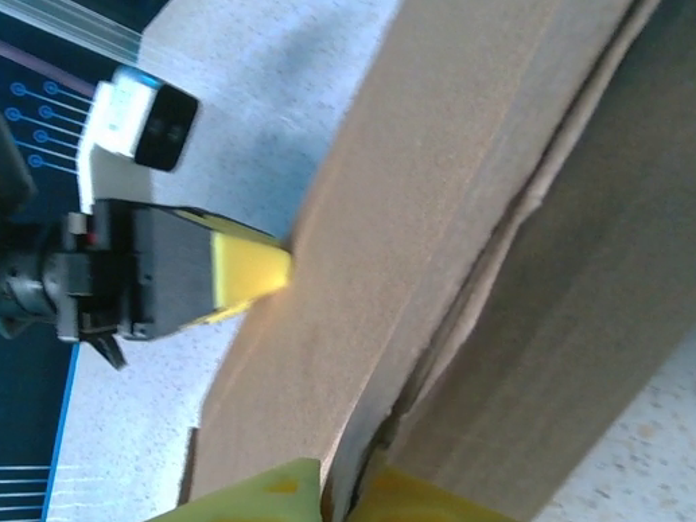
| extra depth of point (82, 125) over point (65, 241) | 536 millimetres |
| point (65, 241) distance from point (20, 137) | 604 millimetres |
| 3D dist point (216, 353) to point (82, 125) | 564 millimetres |
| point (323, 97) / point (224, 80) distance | 177 millimetres |
